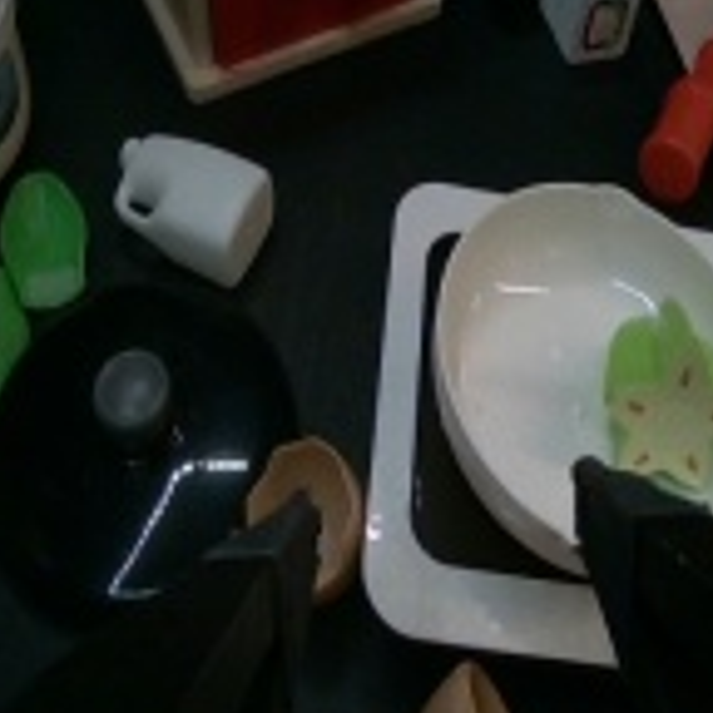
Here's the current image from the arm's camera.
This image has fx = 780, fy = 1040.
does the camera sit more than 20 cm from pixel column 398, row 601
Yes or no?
Yes
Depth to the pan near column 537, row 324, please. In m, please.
0.318 m
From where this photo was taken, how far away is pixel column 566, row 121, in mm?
436 mm
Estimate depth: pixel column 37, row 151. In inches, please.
16.0 in
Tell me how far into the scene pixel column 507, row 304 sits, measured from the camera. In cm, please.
32.0 cm
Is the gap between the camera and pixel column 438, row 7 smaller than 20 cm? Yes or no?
No
